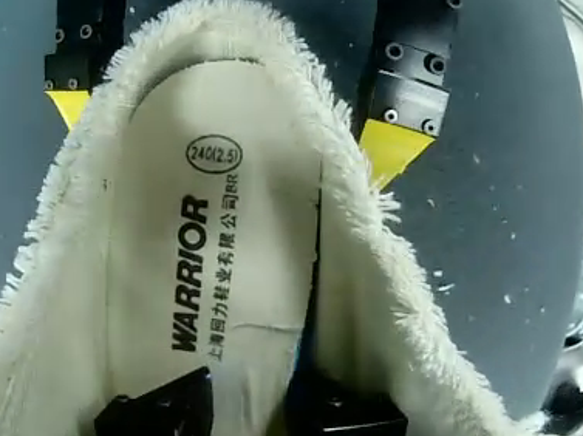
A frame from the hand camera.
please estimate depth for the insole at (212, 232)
About 9.6 cm
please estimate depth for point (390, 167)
About 8.5 cm
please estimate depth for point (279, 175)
About 9.7 cm
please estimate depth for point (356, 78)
About 11.7 cm
